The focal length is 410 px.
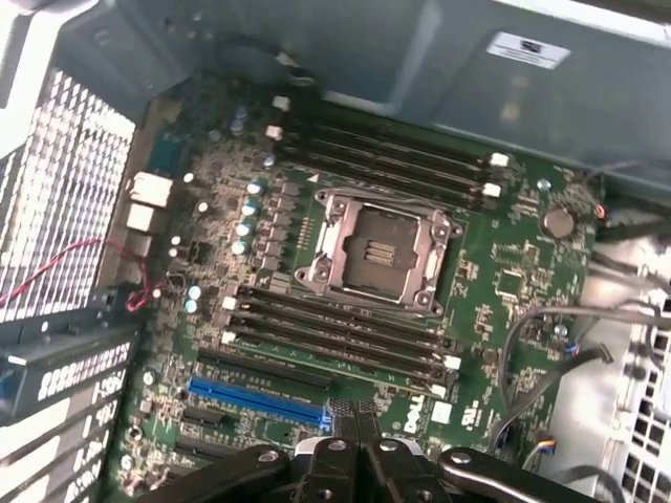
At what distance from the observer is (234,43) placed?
0.23 m

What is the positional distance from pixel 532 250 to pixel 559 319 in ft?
0.17

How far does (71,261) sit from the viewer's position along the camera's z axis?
0.22 metres

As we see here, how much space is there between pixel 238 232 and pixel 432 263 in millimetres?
131

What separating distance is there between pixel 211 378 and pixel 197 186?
0.13 metres

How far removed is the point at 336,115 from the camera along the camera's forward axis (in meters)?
0.28

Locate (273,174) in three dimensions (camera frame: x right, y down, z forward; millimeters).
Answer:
(-42, -56, 283)

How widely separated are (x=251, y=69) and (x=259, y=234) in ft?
0.35

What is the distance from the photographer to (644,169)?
259 millimetres

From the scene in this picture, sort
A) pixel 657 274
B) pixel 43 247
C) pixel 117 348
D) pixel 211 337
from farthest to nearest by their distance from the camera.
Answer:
1. pixel 657 274
2. pixel 211 337
3. pixel 117 348
4. pixel 43 247

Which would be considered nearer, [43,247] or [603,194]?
[43,247]

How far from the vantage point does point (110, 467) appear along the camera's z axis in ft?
0.91

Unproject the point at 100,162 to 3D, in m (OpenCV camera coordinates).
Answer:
(-0.126, -0.050, 0.221)

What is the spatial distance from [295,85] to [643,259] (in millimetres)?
282

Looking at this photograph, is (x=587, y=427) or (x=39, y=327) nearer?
(x=39, y=327)

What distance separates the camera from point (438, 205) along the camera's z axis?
278mm

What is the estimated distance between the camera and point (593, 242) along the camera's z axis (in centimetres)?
28.6

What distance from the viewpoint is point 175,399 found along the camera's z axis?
10.92 inches

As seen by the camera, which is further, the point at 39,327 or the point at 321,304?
the point at 321,304

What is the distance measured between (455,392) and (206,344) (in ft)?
0.57

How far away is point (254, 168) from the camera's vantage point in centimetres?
28.3

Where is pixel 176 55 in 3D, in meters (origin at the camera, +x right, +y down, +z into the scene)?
(-0.083, -0.106, 0.215)

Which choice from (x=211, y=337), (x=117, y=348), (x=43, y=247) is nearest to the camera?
(x=43, y=247)
